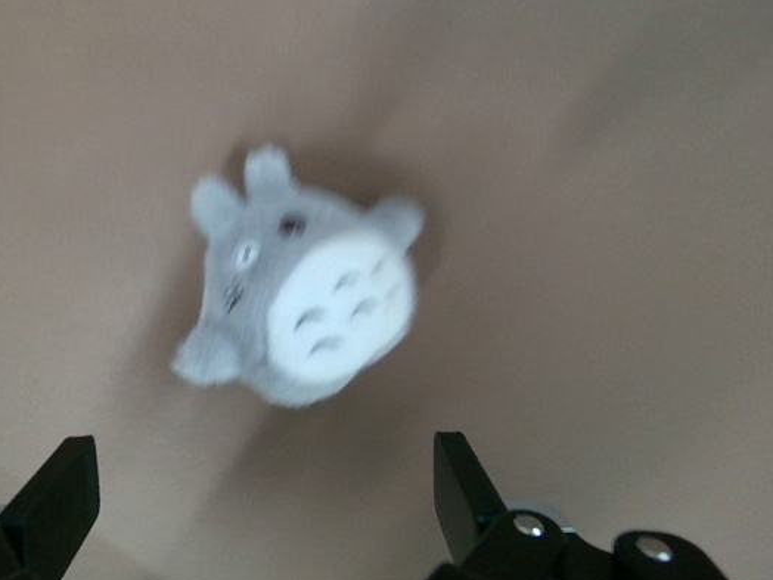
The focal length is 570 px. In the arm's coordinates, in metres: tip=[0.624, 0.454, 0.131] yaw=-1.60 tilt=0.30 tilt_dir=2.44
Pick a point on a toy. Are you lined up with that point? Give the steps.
Toy: pixel (304, 294)
Going straight down, the gripper lands at: (294, 364)
Offset right in the image ≈ 0.002 m
Offset up in the image ≈ 0.024 m
Image right, in the arm's axes = (cos(yaw), sin(yaw)) = (cos(-1.60), sin(-1.60)) = (-0.029, -1.000)
Image up, in the arm's axes = (-sin(yaw), cos(yaw)) = (1.000, -0.029)
Move = offset right · image right + offset up · image up = 0.002 · (-0.029, -1.000) + 0.024 · (1.000, -0.029) = (0.024, -0.003) m
Target = tip + move = (0.624, 0.454) + (0.024, -0.003) = (0.648, 0.451) m
Length of the move = √(0.024² + (-0.003)²) = 0.024 m
Lined up (within 0.02 m)? 0.024 ≥ 0.02, so no
